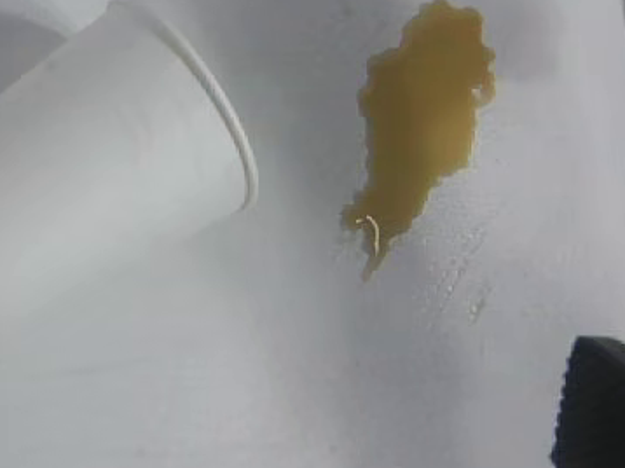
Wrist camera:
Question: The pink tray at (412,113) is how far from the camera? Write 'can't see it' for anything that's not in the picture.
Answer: can't see it

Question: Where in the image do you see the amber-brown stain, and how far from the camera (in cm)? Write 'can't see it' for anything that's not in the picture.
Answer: (426,121), 34.1 cm

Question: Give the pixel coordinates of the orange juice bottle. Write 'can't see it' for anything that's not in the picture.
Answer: can't see it

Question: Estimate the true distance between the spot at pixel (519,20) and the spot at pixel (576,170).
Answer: 6.6 cm

